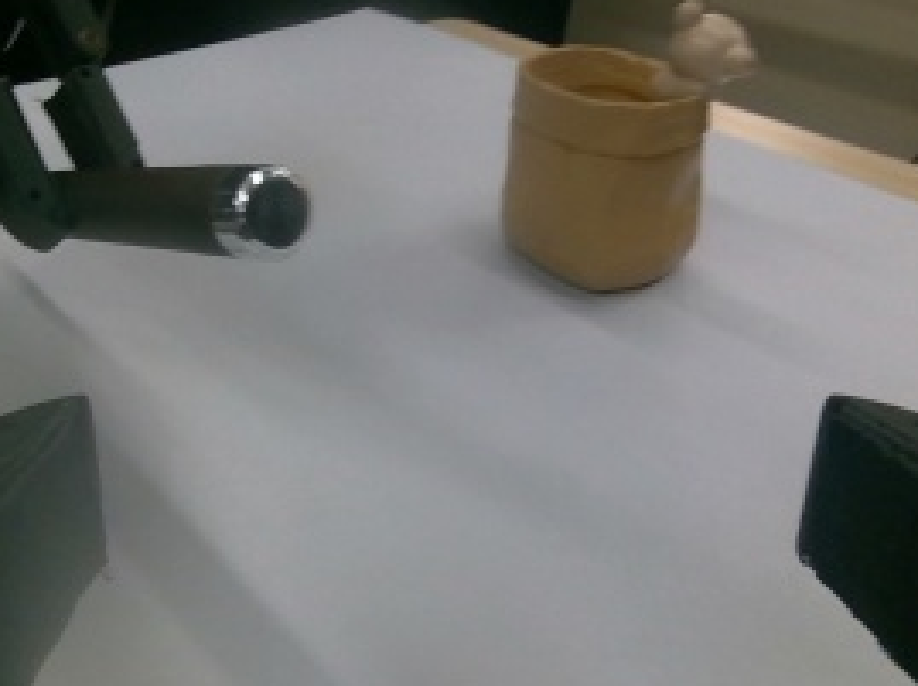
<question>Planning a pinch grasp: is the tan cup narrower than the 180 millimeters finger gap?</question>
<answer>yes</answer>
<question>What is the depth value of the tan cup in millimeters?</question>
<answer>around 276 millimeters</answer>
